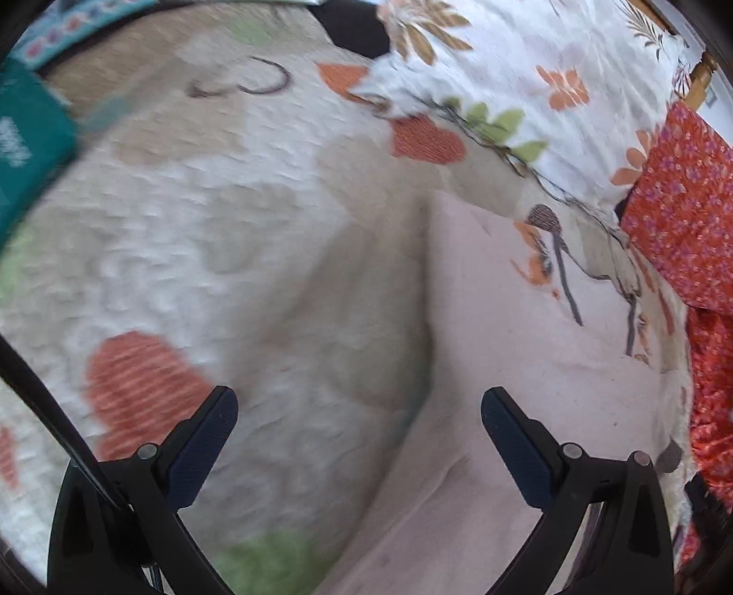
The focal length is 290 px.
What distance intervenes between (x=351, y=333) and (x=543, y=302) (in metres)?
0.17

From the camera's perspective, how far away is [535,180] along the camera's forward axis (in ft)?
0.95

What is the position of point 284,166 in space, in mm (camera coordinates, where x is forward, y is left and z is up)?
(183, 57, 92)

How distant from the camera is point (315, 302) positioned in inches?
5.95

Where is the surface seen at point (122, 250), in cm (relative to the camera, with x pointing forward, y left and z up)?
(12.2, 14.0, 2.8)

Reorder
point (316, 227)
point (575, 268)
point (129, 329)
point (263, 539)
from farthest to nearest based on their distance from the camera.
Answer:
point (575, 268), point (316, 227), point (129, 329), point (263, 539)

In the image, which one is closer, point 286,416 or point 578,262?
point 286,416

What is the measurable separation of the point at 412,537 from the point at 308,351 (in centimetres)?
11.7

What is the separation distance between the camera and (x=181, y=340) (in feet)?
0.39

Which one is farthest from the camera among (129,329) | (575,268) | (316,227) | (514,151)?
(514,151)

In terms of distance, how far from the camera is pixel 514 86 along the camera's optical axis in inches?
8.95

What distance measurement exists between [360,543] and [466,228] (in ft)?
0.70

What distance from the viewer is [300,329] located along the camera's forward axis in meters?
0.14

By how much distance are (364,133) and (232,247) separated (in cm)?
15.7

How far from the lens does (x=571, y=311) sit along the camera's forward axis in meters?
0.22

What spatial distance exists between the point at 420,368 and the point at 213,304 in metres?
0.12

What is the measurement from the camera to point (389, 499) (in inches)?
4.62

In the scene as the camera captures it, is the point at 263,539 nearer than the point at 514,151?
Yes

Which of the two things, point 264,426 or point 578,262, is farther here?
point 578,262

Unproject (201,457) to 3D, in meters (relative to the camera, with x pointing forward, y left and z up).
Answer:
(0.070, 0.051, -0.050)

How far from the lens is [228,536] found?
0.08 metres

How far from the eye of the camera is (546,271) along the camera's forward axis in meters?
0.23

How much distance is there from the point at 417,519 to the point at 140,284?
0.20 meters
